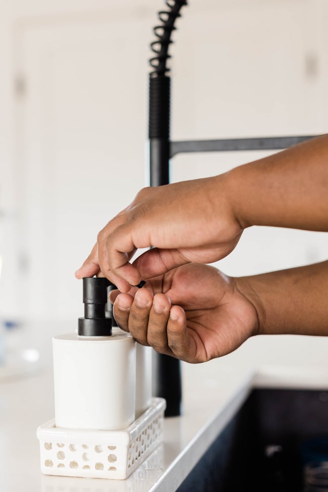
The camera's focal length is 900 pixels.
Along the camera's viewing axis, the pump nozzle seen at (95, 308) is 90.6 cm out.
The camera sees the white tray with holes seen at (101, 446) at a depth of 86.7 cm.
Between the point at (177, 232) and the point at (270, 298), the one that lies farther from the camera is the point at (270, 298).
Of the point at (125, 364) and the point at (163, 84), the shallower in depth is the point at (125, 364).
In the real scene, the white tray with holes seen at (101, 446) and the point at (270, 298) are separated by 29.1 cm, point to point.
